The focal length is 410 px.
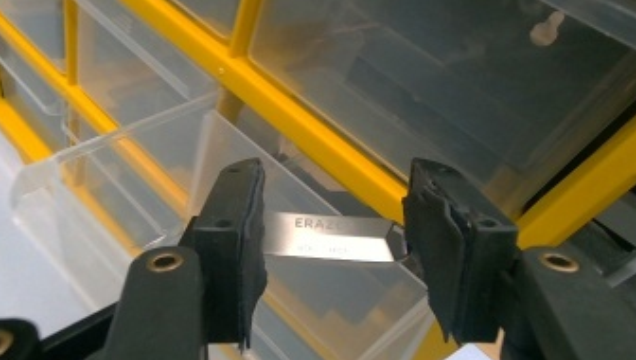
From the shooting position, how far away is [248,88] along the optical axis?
16.1cm

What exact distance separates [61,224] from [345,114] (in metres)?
0.095

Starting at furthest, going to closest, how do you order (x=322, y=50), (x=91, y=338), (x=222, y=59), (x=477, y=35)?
(x=222, y=59)
(x=322, y=50)
(x=477, y=35)
(x=91, y=338)

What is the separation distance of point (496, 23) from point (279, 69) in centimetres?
7.8

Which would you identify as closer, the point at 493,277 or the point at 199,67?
the point at 493,277

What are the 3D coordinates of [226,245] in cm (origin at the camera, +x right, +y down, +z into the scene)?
(-1.6, 1.1, 7.2)

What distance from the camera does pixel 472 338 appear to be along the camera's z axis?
0.079m

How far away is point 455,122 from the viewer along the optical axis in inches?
4.96

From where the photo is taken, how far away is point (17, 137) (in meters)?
0.326

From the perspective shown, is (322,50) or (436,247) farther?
(322,50)

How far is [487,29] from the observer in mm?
110

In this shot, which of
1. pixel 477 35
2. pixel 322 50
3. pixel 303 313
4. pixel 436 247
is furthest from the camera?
pixel 303 313

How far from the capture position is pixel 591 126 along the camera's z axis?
0.348 feet

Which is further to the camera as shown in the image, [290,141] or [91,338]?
[290,141]

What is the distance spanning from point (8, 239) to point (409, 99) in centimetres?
31.0

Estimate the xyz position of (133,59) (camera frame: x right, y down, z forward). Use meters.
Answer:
(-0.095, -0.062, 0.205)

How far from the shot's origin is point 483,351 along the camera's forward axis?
0.380 meters

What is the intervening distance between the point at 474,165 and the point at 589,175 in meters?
0.032

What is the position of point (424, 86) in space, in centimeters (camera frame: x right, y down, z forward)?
(3.3, -2.9, 12.7)

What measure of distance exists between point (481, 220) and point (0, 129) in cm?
40.3

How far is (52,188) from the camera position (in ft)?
0.373

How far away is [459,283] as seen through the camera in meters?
0.076
